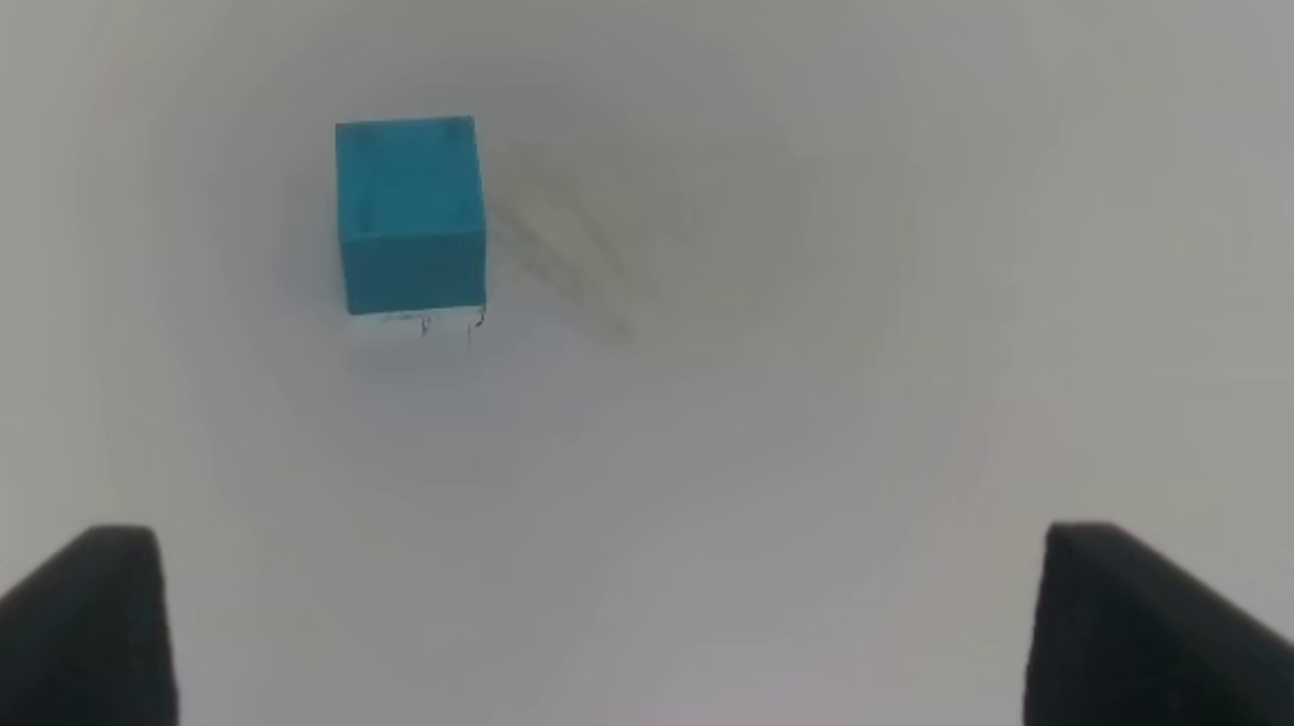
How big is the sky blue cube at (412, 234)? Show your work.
True span ≈ 5.2 cm
Opposite edges: (406, 122), (416, 308)
Span in pixels = sqrt((416 - 406)^2 + (308 - 122)^2) = 186 px
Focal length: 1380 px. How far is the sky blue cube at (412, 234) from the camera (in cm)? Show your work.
Depth = focal length * true span / span in pixels = 1380 * 5.2 / 186 = 38.6 cm
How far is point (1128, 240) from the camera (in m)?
0.42
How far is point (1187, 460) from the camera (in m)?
0.38
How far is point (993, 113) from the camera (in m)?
0.44
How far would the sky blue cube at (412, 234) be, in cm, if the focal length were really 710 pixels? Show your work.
Depth = focal length * true span / span in pixels = 710 * 5.2 / 186 = 19.8 cm
